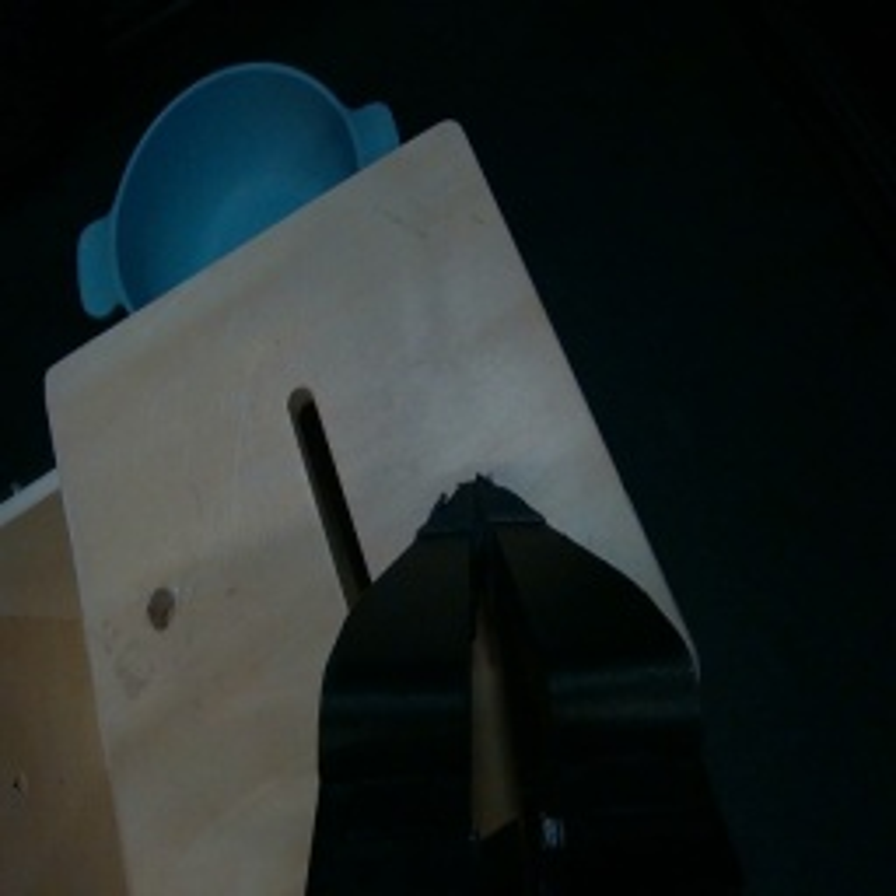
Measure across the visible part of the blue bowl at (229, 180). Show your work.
Physical size ≈ 13.0 cm
Opposite edges: (78, 252), (330, 93)
Size in pixels = √((330 − 78)² + (252 − 93)²) = 298 px
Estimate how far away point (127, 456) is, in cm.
16.3
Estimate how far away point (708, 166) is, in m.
0.278
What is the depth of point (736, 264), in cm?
26.4
